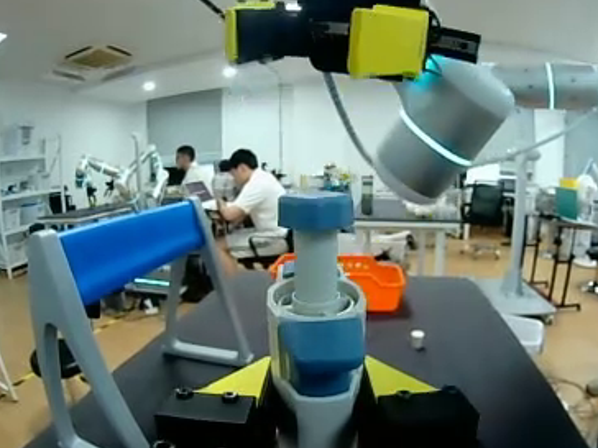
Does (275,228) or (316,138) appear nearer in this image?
(275,228)

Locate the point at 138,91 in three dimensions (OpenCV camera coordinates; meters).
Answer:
(-2.690, -2.223, 5.101)

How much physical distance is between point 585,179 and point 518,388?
4332 millimetres

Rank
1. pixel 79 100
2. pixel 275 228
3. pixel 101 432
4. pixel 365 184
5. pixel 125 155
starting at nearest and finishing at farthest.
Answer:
pixel 101 432, pixel 365 184, pixel 275 228, pixel 79 100, pixel 125 155

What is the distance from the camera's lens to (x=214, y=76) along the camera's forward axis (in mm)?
4879

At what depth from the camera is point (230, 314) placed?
51.9 cm

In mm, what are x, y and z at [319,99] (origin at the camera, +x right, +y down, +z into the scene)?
(317, -2002, 5343)

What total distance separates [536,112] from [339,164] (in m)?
3.627

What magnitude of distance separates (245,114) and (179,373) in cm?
557.9

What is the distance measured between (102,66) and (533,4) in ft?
16.359

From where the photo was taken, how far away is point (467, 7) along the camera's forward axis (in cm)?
256.7

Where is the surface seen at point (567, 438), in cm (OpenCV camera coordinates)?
(32.9, 26.7, 27.2)

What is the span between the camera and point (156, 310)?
8.280ft

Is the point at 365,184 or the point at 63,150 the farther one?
the point at 63,150

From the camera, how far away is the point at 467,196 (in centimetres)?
486.2

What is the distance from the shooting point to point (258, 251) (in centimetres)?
256.8

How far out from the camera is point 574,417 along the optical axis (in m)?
1.043

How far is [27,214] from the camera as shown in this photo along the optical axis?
3521 millimetres

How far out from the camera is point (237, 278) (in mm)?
985

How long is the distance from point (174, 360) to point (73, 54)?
4198 mm

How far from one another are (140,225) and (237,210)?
7.019ft

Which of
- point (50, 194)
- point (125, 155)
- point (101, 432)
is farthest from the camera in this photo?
point (125, 155)

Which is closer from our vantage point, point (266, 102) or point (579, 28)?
point (579, 28)
